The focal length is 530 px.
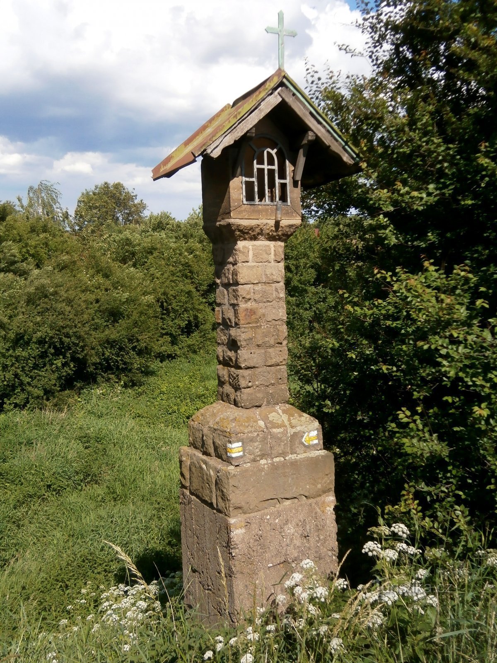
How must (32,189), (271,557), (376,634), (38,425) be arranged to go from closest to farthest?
(376,634), (271,557), (38,425), (32,189)

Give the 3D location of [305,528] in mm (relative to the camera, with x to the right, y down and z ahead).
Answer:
(403, 1405, 3785)

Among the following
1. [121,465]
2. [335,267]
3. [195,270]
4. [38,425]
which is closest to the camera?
[335,267]

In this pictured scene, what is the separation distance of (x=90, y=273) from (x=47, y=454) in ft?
22.9

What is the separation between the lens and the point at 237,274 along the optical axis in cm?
371

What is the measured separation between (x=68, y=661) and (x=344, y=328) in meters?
3.81

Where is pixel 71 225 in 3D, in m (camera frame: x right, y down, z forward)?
(-9.17, -5.49, 27.55)

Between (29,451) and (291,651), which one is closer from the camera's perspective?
(291,651)

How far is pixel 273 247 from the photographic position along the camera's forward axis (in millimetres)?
3869

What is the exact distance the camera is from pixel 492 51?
4.55 m

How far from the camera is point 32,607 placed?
5.02 m

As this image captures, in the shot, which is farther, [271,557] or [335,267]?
[335,267]

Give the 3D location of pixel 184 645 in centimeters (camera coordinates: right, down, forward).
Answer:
(-35, 172, 290)

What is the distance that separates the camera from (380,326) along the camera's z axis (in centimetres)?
512

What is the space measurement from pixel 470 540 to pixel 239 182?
2.85m

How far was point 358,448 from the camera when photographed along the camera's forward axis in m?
5.68

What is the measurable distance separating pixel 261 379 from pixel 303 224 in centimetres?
1268

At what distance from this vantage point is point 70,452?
341 inches

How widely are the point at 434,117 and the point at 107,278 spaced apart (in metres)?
11.0

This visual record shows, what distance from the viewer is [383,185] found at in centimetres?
551

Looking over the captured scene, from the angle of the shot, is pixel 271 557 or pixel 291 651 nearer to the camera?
pixel 291 651

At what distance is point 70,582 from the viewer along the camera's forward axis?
547cm

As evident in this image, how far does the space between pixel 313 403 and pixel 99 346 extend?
8009 mm
